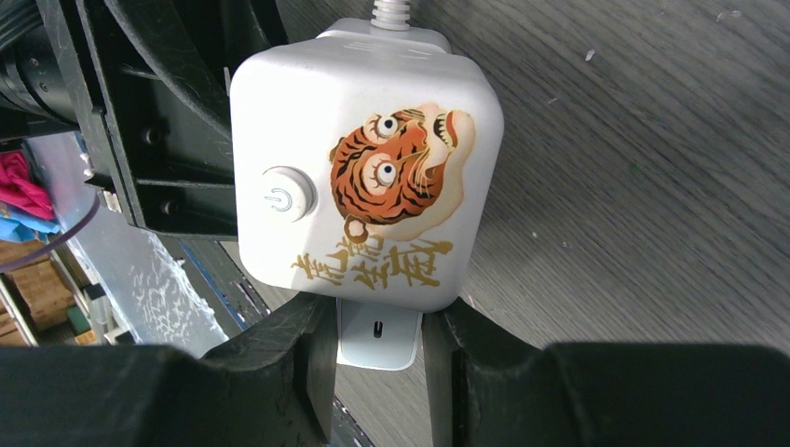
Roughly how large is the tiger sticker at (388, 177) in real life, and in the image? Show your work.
Real size ≈ 2.8 cm
Endpoints: (331, 190), (464, 162)
Size in the image = sqrt((464 - 331)^2 + (190 - 162)^2) = 136 px
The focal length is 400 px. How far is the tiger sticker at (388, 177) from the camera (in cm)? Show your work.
Distance from the camera = focal length * real size / size in the image = 400 * 2.8 / 136 = 8.2 cm
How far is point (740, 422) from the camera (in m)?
0.03
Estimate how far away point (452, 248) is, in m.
0.09
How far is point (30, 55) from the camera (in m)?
0.15
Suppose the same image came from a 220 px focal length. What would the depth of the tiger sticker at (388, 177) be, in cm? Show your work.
Distance from the camera = focal length * real size / size in the image = 220 * 2.8 / 136 = 4.5 cm
